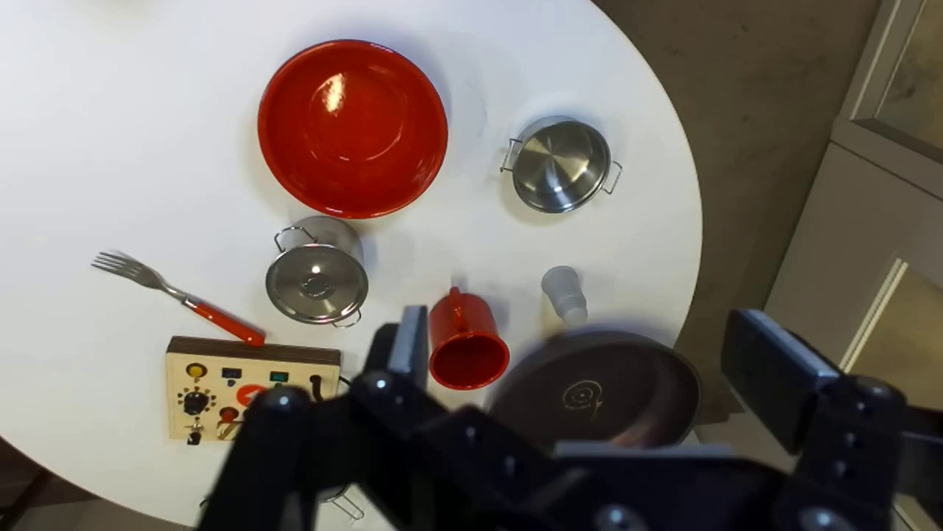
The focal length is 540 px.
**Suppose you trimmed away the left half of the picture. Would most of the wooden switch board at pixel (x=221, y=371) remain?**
no

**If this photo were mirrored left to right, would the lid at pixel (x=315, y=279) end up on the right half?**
yes

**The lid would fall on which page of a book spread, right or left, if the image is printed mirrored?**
right

